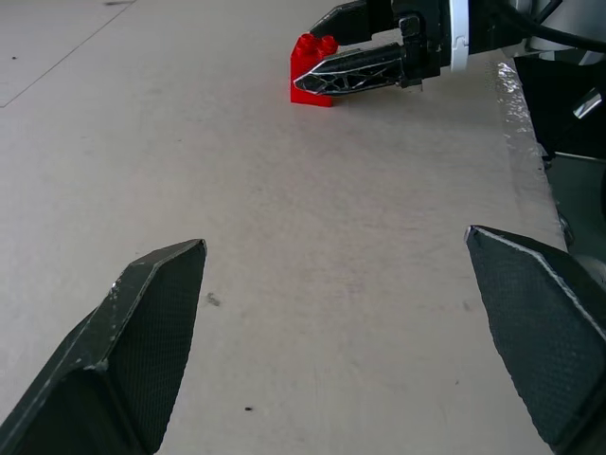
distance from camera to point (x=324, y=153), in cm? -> Roughly 24.8 cm.
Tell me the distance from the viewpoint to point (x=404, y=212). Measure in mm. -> Roughly 215 mm.
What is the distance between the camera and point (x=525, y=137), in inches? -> Roughly 10.0 in.
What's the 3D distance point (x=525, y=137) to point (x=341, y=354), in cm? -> Roughly 20.1 cm.
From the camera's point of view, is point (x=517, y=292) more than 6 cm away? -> Yes.
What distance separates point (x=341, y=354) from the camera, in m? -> Roughly 0.163 m.
